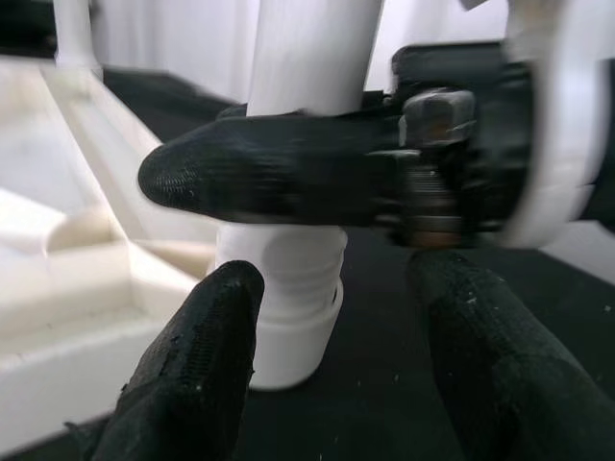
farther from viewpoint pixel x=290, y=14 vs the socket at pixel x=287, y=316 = socket at pixel x=287, y=316
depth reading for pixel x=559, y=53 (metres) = 0.082
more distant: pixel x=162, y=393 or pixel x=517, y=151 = pixel x=517, y=151
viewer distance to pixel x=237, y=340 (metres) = 0.075
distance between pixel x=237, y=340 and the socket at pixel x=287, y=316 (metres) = 0.098
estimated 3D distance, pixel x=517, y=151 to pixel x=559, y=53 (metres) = 0.022
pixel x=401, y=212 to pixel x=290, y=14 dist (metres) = 0.070
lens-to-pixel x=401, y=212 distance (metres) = 0.095
